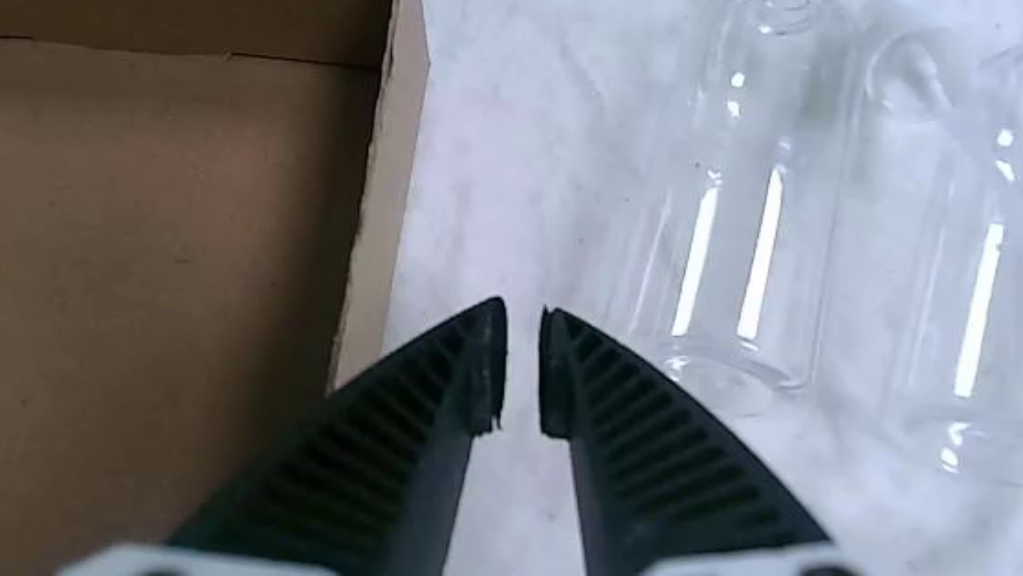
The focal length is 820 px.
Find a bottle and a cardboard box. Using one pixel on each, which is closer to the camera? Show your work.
Bottle: pixel (717, 292), depth ≈ 19.4 cm
Cardboard box: pixel (193, 63), depth ≈ 21.9 cm
Compare the depths: 19.4 < 21.9
Answer: bottle
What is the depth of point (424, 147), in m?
0.21
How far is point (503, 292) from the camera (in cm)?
19.2
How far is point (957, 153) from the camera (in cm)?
21.4
